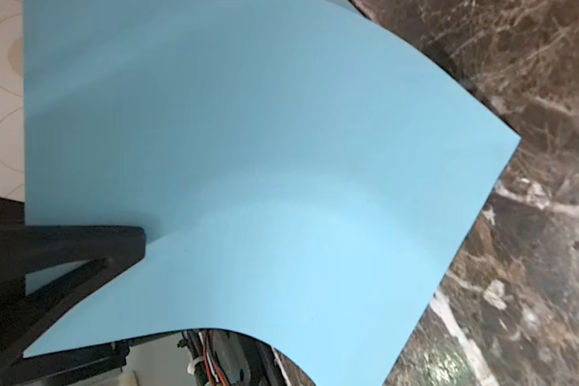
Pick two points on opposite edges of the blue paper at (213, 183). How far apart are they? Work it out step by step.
True size ≈ 15.9 cm
Opposite edges: (26, 136), (459, 245)
Size in pixels = sqrt((459 - 26)^2 + (245 - 136)^2) = 447 px
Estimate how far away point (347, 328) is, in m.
0.260
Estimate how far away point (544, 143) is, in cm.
16.0
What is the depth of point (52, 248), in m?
0.191
